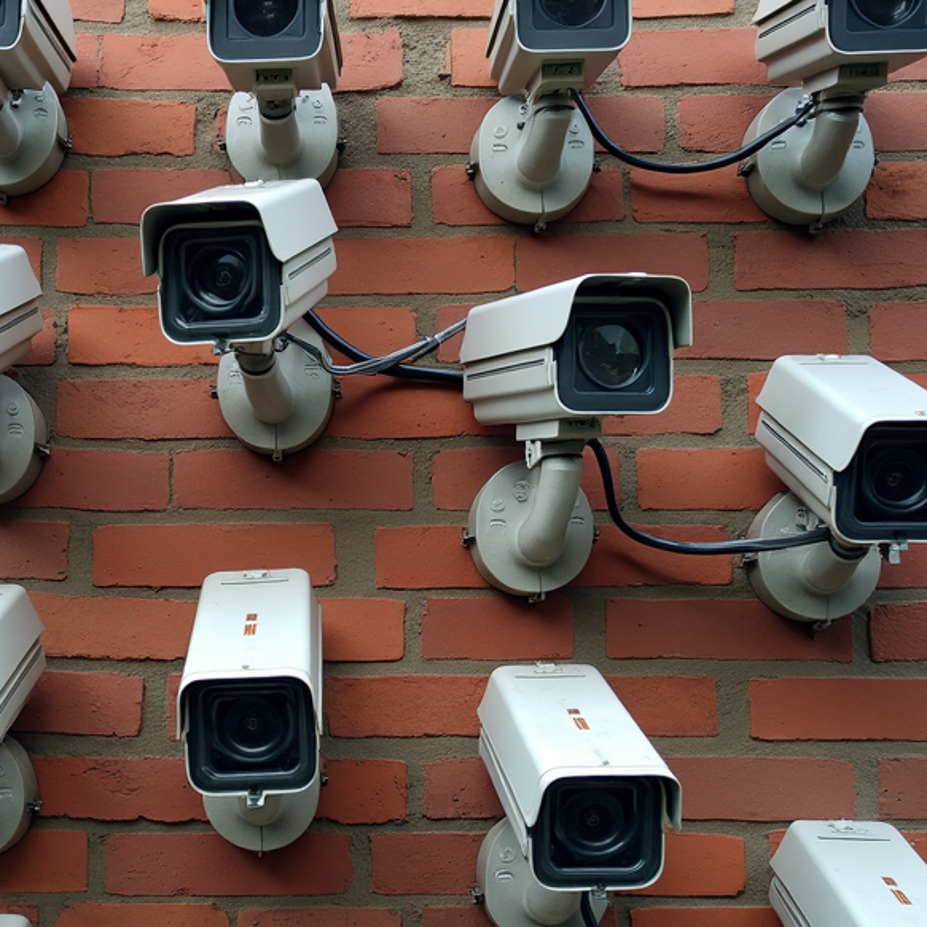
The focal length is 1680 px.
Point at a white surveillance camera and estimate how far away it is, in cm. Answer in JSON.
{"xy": [561, 410], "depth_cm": 126.6}
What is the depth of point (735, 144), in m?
1.515
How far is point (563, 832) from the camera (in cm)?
124.4
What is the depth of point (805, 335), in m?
1.495
